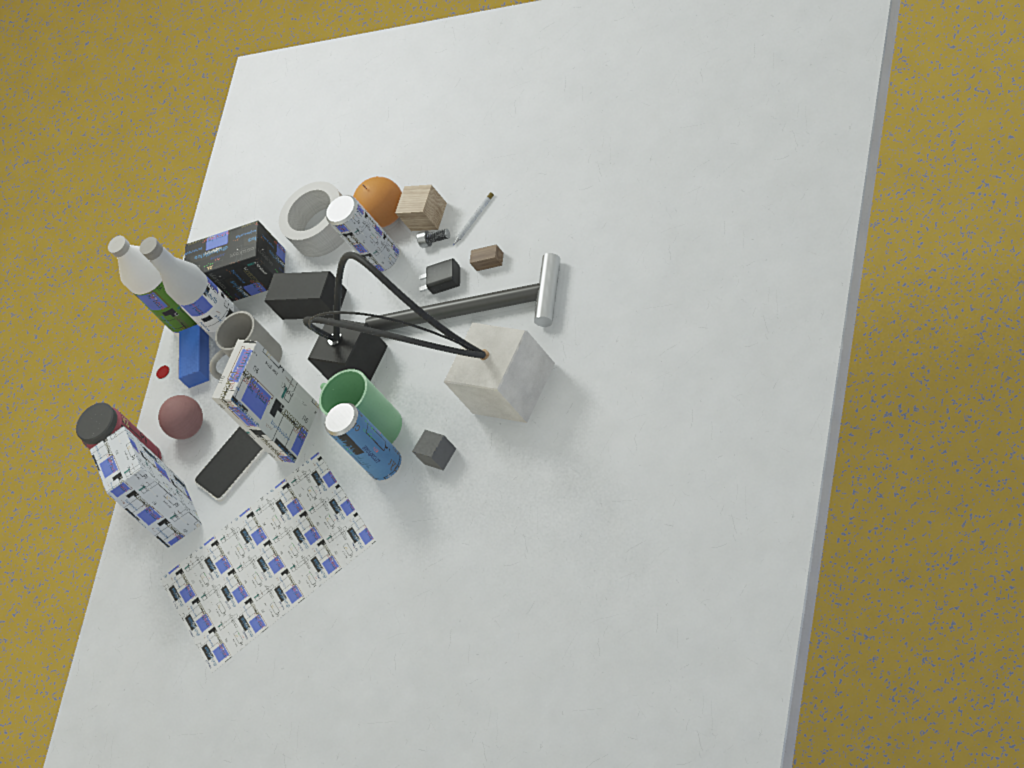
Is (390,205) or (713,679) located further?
(390,205)

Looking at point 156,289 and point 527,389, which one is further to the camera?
point 156,289

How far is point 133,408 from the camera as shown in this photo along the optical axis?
5986mm

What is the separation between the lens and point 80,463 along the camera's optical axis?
235.20 inches

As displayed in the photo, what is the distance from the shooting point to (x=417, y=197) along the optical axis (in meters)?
4.607

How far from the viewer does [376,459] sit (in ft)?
14.305

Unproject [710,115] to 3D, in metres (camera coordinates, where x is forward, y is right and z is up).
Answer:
(4.482, 0.287, 0.388)

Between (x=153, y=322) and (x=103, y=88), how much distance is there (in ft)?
2.308

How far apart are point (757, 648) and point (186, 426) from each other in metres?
1.059

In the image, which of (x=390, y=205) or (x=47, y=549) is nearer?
(x=390, y=205)

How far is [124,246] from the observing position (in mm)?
4614

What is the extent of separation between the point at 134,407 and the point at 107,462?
154.7cm

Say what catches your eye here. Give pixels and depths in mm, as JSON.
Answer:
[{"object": "pen", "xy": [474, 217], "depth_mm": 4589}, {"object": "block", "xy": [193, 356], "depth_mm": 4680}]

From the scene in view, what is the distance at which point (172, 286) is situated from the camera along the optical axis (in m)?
4.593

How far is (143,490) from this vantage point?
443.7cm

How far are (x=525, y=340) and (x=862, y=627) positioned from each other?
93.3 centimetres

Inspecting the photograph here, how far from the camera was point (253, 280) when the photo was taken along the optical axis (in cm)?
470.4

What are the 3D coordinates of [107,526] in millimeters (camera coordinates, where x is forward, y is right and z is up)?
(5847, -762, -268)
